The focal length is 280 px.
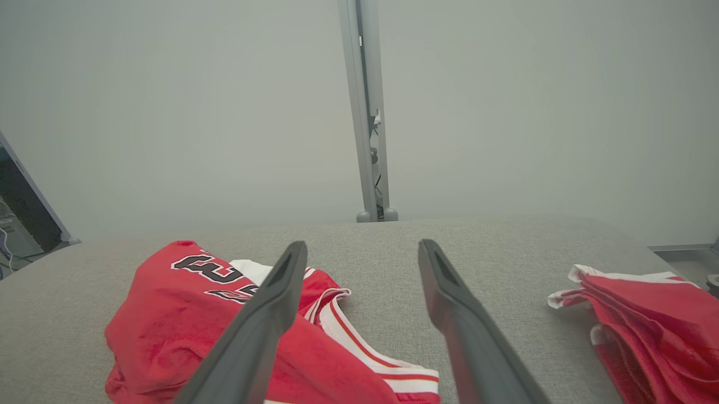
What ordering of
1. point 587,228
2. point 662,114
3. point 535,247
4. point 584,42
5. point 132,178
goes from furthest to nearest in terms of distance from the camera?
point 132,178
point 662,114
point 584,42
point 587,228
point 535,247

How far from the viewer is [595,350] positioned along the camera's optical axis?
22.2cm

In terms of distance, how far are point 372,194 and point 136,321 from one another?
0.600 m

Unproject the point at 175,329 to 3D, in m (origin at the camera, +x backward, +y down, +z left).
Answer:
(-0.221, 0.085, 0.147)

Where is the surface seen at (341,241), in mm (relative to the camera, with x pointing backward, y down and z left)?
(-419, 26, 26)

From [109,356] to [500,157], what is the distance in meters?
0.776

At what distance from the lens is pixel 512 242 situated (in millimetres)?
375

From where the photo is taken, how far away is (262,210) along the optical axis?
79.1 centimetres

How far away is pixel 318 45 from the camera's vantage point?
581 millimetres

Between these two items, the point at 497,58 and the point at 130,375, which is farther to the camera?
the point at 497,58

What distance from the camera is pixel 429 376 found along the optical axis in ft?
0.620

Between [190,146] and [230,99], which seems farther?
[190,146]

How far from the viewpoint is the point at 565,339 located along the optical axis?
23.5 cm

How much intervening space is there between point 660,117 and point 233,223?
1101 mm

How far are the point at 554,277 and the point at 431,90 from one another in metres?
0.474

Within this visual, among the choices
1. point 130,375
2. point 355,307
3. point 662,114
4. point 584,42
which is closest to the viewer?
point 130,375

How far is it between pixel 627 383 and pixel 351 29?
67.4cm

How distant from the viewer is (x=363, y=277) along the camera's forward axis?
13.12 inches

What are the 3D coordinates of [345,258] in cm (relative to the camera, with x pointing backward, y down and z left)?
(-37.1, 4.6, 1.7)

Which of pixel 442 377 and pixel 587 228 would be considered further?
pixel 587 228

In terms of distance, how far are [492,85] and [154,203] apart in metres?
0.939

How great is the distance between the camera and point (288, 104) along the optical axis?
2.115 ft

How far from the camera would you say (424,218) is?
0.776 metres
